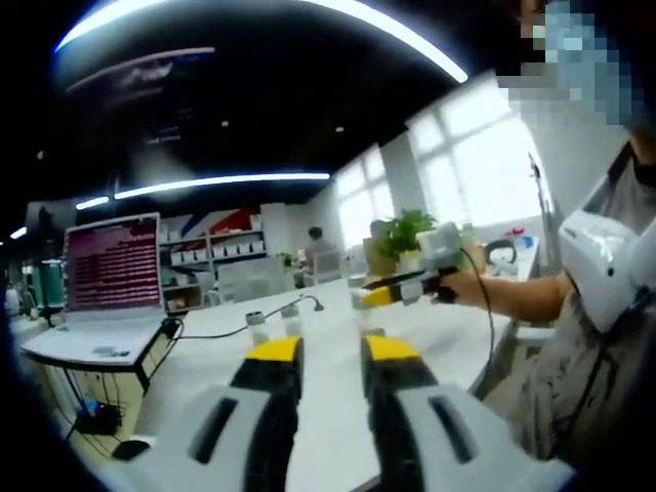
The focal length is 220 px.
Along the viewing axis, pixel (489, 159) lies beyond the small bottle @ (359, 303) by 1.53 metres.
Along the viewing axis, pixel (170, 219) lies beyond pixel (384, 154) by 0.90 metres.
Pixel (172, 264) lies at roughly 3.98 metres from the camera.
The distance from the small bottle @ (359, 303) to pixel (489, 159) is 2.59 metres.
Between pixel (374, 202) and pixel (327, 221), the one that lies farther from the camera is pixel (327, 221).
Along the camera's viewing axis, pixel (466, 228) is 1.02 metres out.
